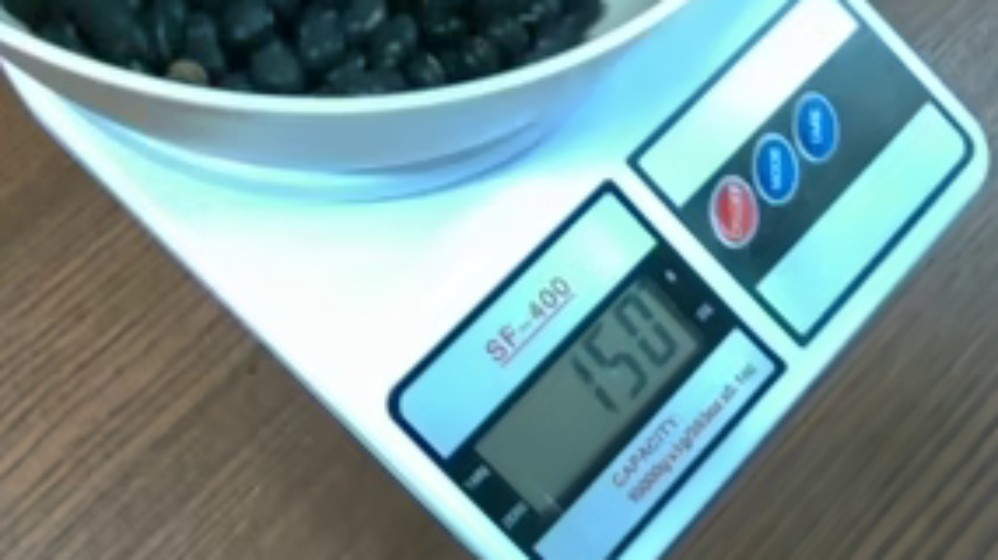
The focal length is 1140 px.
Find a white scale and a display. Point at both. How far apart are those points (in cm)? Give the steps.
White scale: pixel (558, 327), depth ≈ 23.4 cm
Display: pixel (628, 355), depth ≈ 23.7 cm
Difference across the image ≈ 1.6 cm
Depth difference = 23.7 − 23.4 = 0.3 cm
Total distance = √(difference across the image² + depth difference²) = √(1.6² + 0.3²) = 1.6 cm
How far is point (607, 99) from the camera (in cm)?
24.5
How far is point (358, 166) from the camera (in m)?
0.192
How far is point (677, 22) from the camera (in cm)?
25.2
